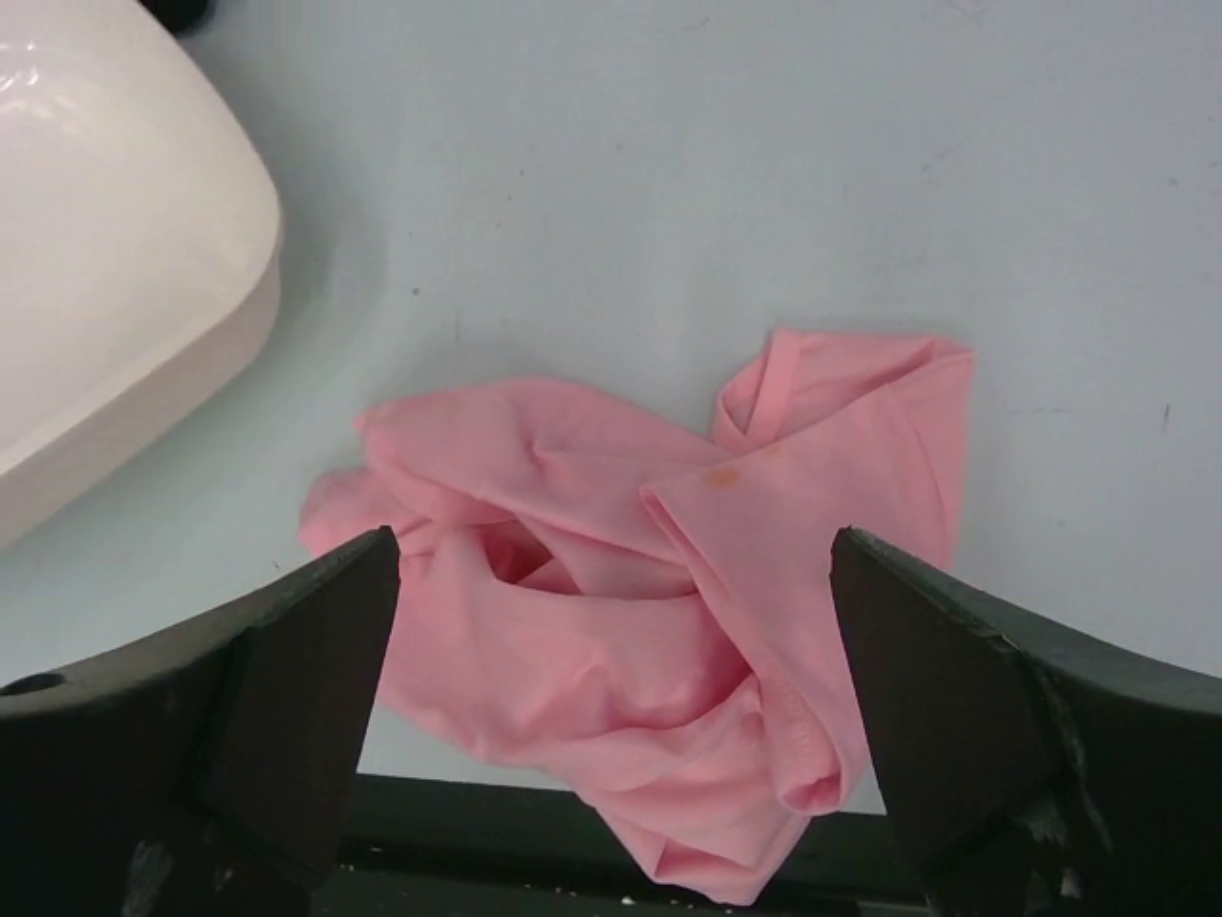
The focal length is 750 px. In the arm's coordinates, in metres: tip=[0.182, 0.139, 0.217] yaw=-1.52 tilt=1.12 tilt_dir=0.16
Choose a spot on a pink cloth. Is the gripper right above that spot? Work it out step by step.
Pink cloth: at (617, 621)
Where the gripper would land: (701, 587)
Offset right in the image ≈ -0.032 m
Offset up in the image ≈ -0.012 m
Image right, in the arm's axes = (cos(yaw), sin(yaw)) = (cos(-1.52), sin(-1.52)) = (0.051, -0.999)
Image up, in the arm's axes = (-sin(yaw), cos(yaw)) = (0.999, 0.051)
Move = offset right · image right + offset up · image up = -0.032 · (0.051, -0.999) + (-0.012) · (0.999, 0.051) = (-0.014, 0.031) m
New position = tip + move = (0.182, 0.139) + (-0.014, 0.031) = (0.168, 0.170) m
Distance to move = √((-0.014)² + 0.031²) = 0.034 m
Lined up (within 0.02 m)? 0.034 ≥ 0.02, so no
